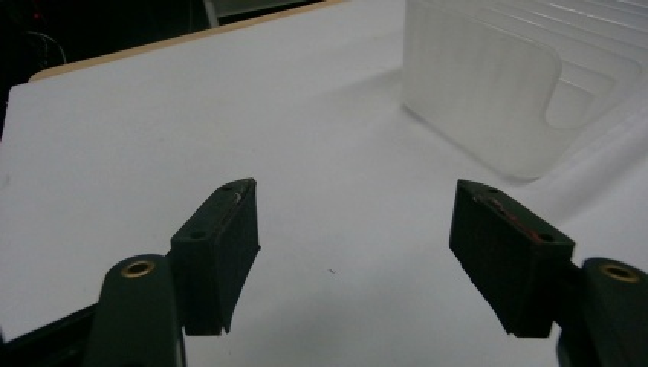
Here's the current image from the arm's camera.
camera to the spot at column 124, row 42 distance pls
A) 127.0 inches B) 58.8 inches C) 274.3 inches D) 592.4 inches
B
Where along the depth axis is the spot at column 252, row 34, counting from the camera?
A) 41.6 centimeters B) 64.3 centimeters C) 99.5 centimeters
A
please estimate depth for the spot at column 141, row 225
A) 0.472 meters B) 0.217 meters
B
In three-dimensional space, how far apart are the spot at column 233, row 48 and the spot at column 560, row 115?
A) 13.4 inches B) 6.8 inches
A
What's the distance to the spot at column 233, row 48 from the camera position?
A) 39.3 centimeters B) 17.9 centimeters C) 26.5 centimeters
A
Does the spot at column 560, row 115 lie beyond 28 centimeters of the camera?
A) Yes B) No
B
